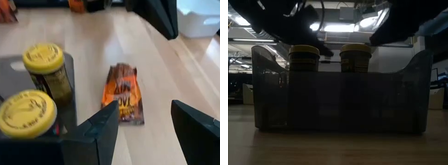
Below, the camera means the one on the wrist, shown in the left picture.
Prompt: In the left-right direction, how far is the reddish-orange spice packet at (123, 93) from the fingers?
Response: 2.3 centimeters left

Prompt: Tell me the along-axis distance from the gripper's tips to the reddish-orange spice packet at (123, 93).
Response: 16.0 centimeters

